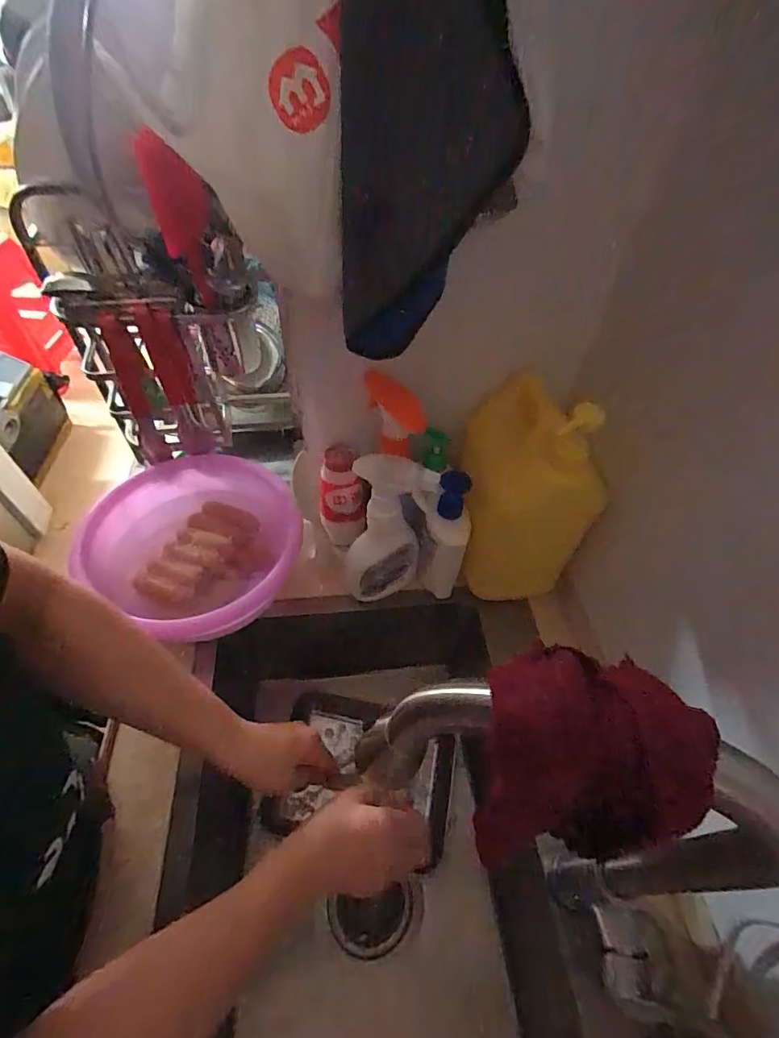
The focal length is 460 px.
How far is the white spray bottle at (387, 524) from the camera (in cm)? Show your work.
Edges: (399, 457), (370, 602)
Physical size: about 18.5 cm
Apparent size = sqrt((399 - 370)^2 + (602 - 457)^2) = 148 px
Depth = focal length * physical size / apparent size = 460 * 18.5 / 148 = 57.5 cm
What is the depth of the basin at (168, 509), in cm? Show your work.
Edges: (70, 550), (300, 550)
Physical size: about 30.8 cm
Apparent size = 300 - 70 = 230 px
Depth = focal length * physical size / apparent size = 460 * 30.8 / 230 = 61.6 cm
